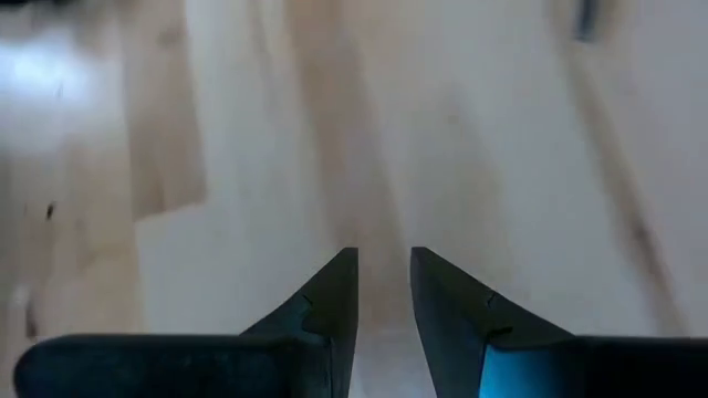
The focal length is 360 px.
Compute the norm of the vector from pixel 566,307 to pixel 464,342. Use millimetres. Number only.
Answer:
87
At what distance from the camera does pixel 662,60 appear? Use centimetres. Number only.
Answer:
13.6
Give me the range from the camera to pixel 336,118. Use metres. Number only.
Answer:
0.165
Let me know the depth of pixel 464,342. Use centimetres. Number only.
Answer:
6.7
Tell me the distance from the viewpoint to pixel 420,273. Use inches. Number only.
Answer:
3.6
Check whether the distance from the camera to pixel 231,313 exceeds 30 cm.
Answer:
no
